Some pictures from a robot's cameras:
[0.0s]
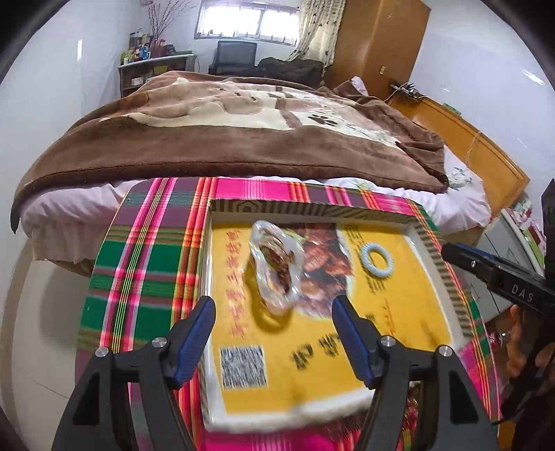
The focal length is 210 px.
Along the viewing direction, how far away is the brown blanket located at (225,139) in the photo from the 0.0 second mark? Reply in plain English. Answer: The picture puts the brown blanket located at (225,139) in the photo from the 0.0 second mark at a depth of 48.8 centimeters.
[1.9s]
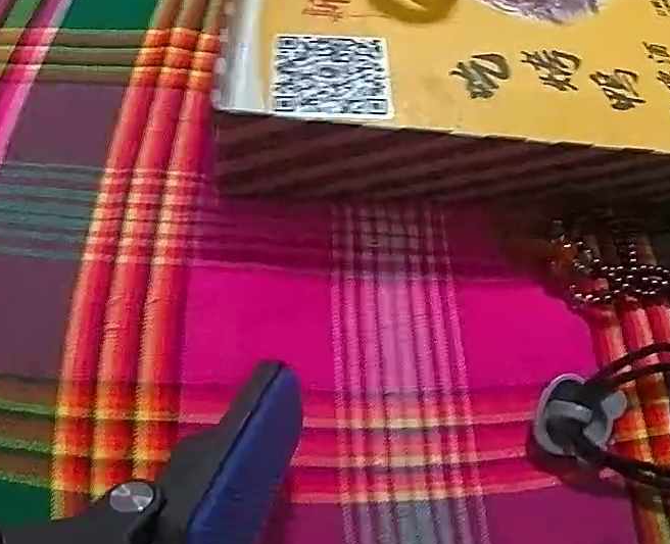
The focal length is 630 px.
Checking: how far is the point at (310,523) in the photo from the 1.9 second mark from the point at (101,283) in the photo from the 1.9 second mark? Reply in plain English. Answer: Going straight from the point at (310,523) in the photo from the 1.9 second mark to the point at (101,283) in the photo from the 1.9 second mark covers 8.0 centimeters.
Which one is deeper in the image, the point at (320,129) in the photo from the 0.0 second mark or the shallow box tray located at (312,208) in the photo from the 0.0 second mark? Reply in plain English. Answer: When the shallow box tray located at (312,208) in the photo from the 0.0 second mark and the point at (320,129) in the photo from the 0.0 second mark are compared by camera distance, the farther is the point at (320,129) in the photo from the 0.0 second mark.
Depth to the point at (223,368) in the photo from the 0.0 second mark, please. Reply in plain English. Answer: The point at (223,368) in the photo from the 0.0 second mark lies at roughly 15.7 centimeters from the camera.
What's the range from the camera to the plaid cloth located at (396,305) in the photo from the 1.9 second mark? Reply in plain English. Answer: The plaid cloth located at (396,305) in the photo from the 1.9 second mark appears at a camera distance of 16.6 centimeters.
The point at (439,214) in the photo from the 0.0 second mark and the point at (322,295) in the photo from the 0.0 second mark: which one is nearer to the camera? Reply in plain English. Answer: The point at (439,214) in the photo from the 0.0 second mark and the point at (322,295) in the photo from the 0.0 second mark differ in depth, and the closer of them is the point at (322,295) in the photo from the 0.0 second mark.
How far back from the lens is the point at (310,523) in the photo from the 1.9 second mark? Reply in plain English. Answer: The camera is separated from the point at (310,523) in the photo from the 1.9 second mark by 13.6 centimeters.
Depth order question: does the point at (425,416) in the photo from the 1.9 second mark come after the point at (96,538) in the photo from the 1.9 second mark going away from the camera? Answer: yes
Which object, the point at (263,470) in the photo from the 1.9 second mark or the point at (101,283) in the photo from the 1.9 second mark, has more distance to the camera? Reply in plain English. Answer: Comparing the point at (101,283) in the photo from the 1.9 second mark and the point at (263,470) in the photo from the 1.9 second mark, the more distant object is the point at (101,283) in the photo from the 1.9 second mark.
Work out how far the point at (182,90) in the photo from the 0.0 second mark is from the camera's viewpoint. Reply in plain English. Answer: The z-distance from the camera to the point at (182,90) in the photo from the 0.0 second mark is 64.1 centimeters.
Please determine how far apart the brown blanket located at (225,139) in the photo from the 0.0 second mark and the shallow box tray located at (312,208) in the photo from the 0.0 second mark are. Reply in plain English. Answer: From the brown blanket located at (225,139) in the photo from the 0.0 second mark to the shallow box tray located at (312,208) in the photo from the 0.0 second mark it is 35.4 centimeters.
